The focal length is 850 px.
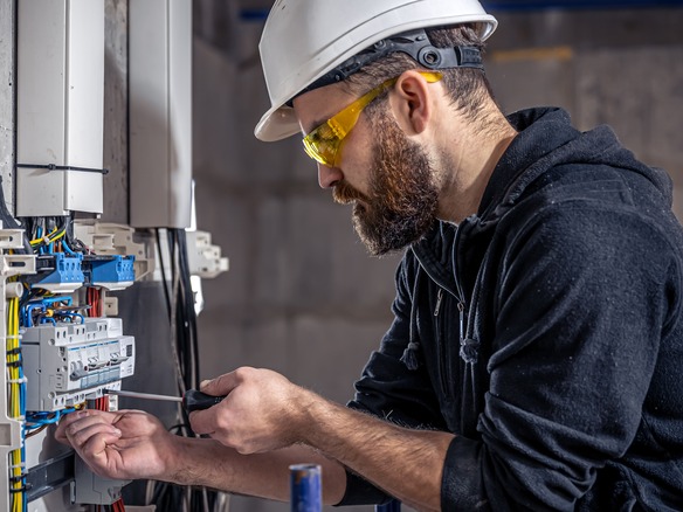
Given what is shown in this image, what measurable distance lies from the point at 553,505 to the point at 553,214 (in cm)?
37

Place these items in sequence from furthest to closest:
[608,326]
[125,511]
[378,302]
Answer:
[378,302] → [125,511] → [608,326]

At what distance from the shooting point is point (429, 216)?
137 centimetres

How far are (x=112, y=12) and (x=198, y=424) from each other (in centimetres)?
84

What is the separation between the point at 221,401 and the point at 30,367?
28 cm

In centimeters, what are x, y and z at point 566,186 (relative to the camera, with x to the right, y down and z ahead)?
(30, -9, 114)

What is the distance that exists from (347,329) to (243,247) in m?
0.49

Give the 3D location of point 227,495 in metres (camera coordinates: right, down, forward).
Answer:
(-0.26, 0.54, 1.93)

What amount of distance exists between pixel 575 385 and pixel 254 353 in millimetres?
2244

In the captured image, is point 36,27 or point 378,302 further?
point 378,302

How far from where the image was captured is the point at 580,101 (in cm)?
304

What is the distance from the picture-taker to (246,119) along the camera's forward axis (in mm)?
3199

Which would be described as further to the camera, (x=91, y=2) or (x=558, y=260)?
(x=91, y=2)

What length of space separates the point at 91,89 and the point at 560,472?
3.02 feet

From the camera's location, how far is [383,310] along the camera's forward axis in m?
3.18

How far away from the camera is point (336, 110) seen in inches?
53.1

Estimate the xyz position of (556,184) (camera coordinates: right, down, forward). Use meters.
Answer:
(0.29, -0.10, 1.16)

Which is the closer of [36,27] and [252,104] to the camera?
[36,27]

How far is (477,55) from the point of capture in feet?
4.46

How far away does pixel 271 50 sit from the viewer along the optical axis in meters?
1.41

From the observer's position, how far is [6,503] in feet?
3.98

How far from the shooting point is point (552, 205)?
3.63 ft

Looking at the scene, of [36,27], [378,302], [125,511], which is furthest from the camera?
[378,302]
